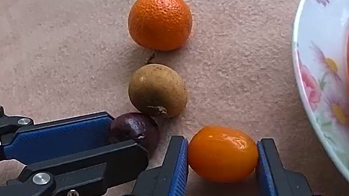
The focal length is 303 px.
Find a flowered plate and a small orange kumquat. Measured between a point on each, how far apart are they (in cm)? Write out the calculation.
Flowered plate: at (320, 55), depth ≈ 12.6 cm
Small orange kumquat: at (222, 154), depth ≈ 11.0 cm
Difference across the image ≈ 5.7 cm
Depth difference = 12.6 − 11.0 = 1.6 cm
Straight-line distance = √(difference across the image² + depth difference²) = √(5.7² + 1.6²) = 5.9 cm
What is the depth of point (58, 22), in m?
0.23
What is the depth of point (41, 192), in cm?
8.2
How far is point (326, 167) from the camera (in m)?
0.12
